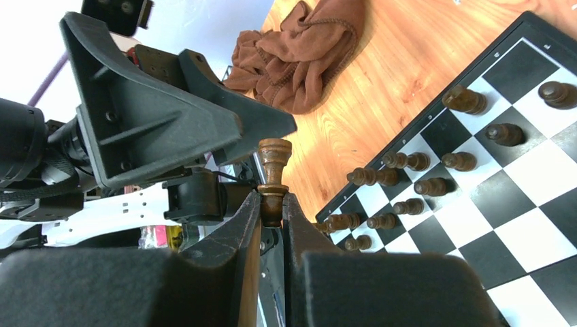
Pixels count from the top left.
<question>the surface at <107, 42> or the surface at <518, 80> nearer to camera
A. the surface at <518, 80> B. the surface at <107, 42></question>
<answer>B. the surface at <107, 42></answer>
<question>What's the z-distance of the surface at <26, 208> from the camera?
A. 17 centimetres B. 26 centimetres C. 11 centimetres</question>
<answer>B. 26 centimetres</answer>
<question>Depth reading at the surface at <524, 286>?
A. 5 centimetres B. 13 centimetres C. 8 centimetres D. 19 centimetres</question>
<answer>D. 19 centimetres</answer>
